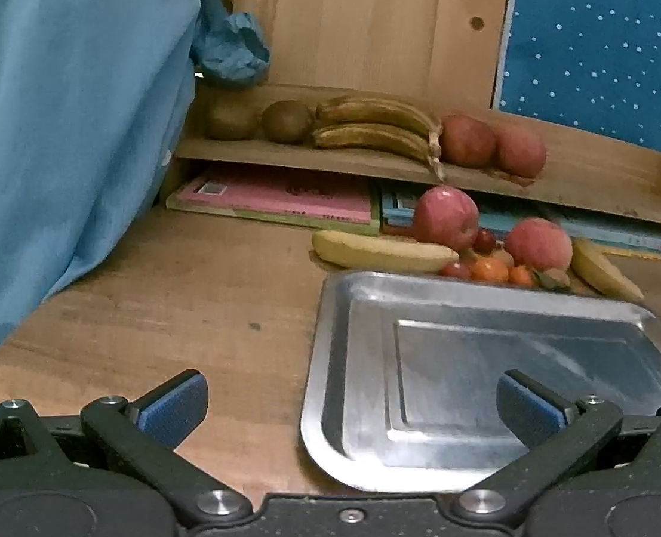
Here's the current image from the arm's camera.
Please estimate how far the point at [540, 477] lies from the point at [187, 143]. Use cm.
It comes to 48.2cm.
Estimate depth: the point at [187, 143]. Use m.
Looks like 0.468m.
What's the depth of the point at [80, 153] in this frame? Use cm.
I'd say 29.1cm.
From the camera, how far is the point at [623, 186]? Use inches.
The point at [623, 186] sits about 20.9in away.
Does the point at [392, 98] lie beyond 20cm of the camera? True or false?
true
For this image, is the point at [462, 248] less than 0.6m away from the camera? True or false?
true
